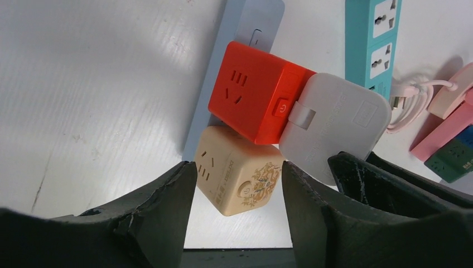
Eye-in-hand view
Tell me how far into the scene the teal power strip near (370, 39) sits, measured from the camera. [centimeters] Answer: around 27.0 centimeters
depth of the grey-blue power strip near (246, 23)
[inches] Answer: around 7.9 inches
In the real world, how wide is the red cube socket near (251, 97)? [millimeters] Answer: around 63 millimeters
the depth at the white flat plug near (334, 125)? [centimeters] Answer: around 15.1 centimeters
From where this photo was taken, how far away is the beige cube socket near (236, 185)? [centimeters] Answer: around 18.4 centimeters
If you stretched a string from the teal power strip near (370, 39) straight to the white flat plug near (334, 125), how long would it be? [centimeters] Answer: around 17.6 centimeters
